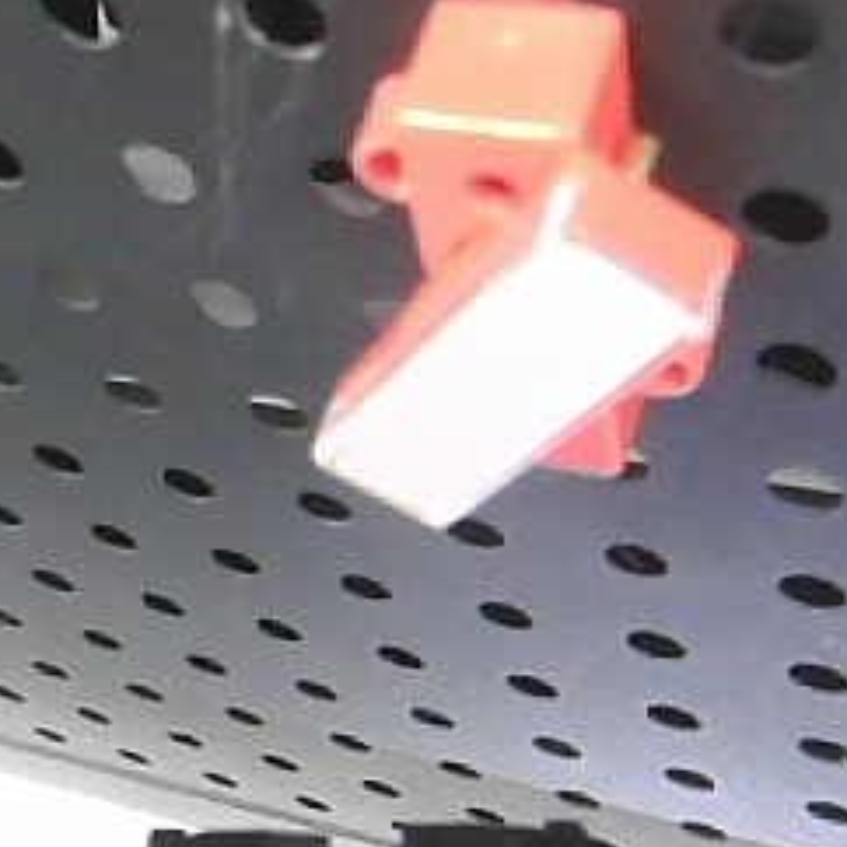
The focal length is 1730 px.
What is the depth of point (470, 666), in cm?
23.1
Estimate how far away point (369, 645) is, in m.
0.23
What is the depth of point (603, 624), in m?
0.21
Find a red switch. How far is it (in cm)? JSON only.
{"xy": [561, 313], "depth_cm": 11.9}
